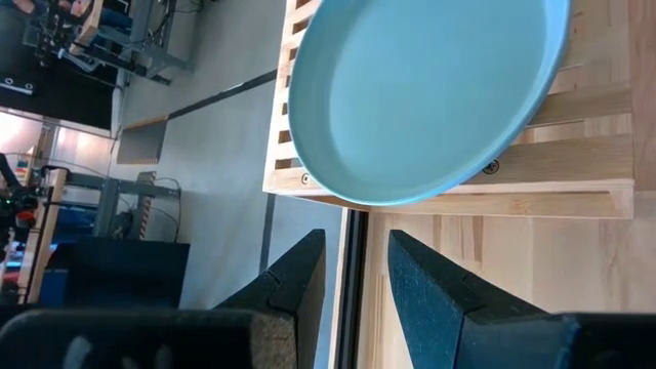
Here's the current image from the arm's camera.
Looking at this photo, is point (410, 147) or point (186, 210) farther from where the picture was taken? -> point (186, 210)
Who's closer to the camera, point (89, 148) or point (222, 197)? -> point (222, 197)
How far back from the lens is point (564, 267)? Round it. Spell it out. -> twenty-eight centimetres
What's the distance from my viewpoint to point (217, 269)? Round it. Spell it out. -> two hundred nineteen centimetres
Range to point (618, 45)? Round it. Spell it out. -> fourteen centimetres
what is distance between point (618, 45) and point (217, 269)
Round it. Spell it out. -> two hundred thirty centimetres
